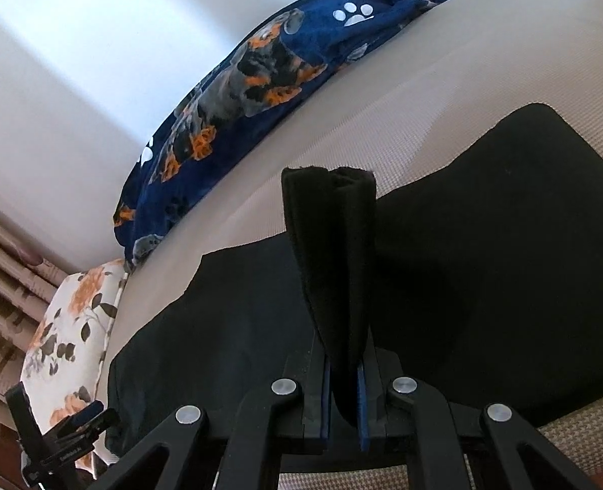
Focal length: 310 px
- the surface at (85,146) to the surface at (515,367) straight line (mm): 968
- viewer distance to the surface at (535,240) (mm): 113
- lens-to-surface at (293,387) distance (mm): 79
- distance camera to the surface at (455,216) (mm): 150
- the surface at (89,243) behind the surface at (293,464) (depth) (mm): 799
